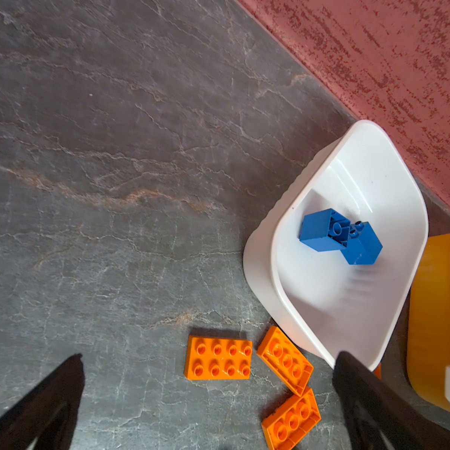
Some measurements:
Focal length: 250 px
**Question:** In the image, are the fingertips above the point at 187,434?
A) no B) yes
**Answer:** B)

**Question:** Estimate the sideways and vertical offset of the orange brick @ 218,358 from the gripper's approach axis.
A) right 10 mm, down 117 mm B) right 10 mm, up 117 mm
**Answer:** A)

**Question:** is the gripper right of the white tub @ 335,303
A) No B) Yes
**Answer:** A)

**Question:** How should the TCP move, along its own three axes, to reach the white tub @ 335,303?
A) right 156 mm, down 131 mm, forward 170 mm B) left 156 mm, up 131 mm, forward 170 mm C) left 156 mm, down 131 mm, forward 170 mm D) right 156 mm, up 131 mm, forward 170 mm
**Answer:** A)

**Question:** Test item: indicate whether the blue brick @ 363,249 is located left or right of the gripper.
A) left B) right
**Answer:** B)

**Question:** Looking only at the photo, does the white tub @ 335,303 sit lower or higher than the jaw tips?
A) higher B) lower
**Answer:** A)

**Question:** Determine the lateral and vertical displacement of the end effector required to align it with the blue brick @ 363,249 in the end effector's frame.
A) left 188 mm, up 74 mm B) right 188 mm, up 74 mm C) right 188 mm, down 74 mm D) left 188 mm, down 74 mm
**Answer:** C)

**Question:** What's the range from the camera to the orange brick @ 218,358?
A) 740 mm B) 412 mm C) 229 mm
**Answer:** C)

